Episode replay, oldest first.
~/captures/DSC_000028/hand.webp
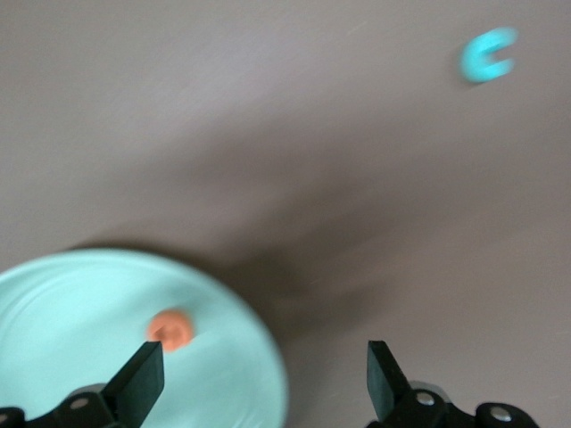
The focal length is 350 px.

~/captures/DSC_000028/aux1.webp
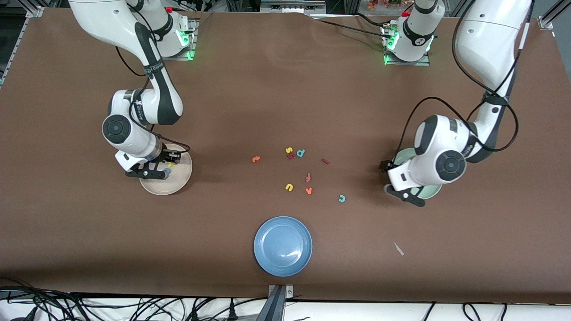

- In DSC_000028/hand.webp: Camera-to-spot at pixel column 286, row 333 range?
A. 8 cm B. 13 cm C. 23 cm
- C.
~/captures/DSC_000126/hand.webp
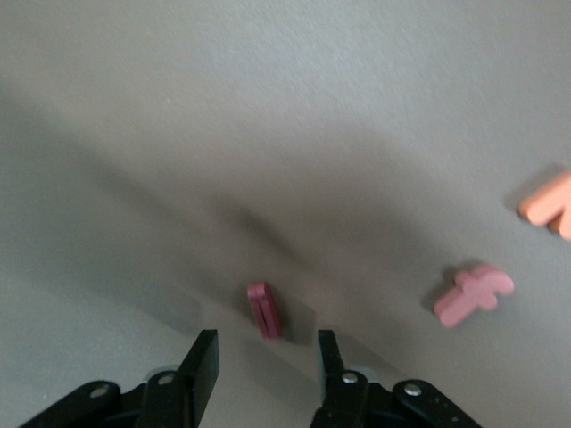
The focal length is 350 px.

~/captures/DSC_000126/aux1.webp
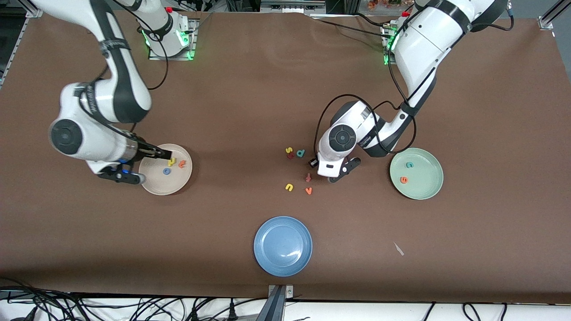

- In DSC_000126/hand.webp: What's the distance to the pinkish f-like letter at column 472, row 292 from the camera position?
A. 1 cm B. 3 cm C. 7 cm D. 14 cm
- D.
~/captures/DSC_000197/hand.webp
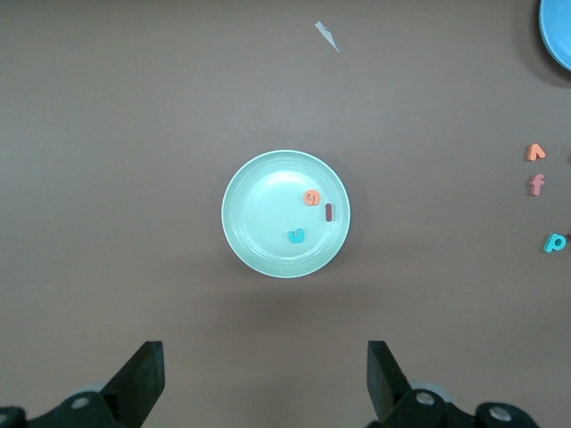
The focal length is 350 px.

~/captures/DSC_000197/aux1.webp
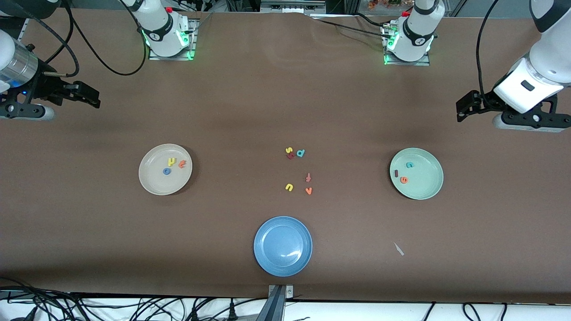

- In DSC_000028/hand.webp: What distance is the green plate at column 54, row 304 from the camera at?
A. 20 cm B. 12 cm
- A.
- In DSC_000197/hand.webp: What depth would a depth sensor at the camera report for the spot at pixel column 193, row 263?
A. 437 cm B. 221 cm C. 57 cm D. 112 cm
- C.
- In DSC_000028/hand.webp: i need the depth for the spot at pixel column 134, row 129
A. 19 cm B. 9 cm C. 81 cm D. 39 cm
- A.
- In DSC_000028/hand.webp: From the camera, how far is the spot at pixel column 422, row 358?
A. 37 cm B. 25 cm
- B.
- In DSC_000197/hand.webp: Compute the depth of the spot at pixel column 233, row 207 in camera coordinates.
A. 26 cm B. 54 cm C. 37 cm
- B.
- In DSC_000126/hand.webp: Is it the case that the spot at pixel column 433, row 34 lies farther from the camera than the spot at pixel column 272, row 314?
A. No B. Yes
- A.
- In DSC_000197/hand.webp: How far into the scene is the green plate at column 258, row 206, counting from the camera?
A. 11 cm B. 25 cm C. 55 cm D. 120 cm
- C.
